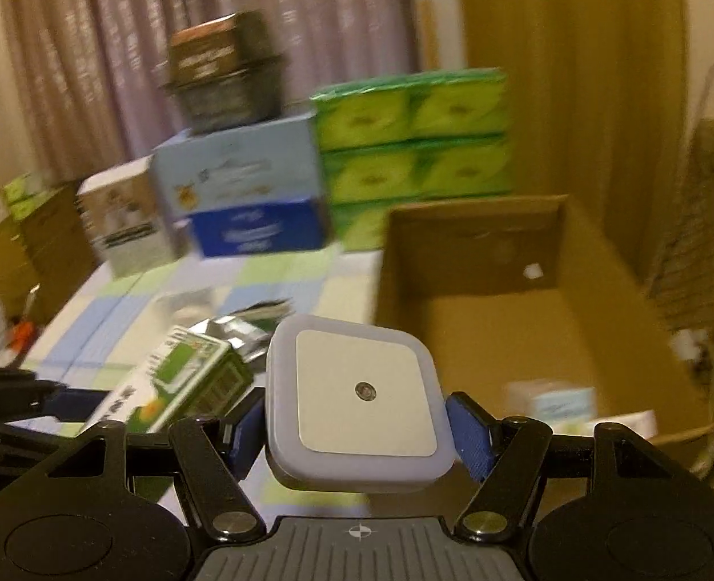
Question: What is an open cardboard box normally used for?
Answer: It is used for storing or shipping things.

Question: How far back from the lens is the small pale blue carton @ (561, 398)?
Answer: About 0.258 m.

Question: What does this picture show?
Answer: A black gripper holds a rounded square white device above a table with an open cardboard box, stacked green packs and various cartons.

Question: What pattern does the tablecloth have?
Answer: Pastel checks

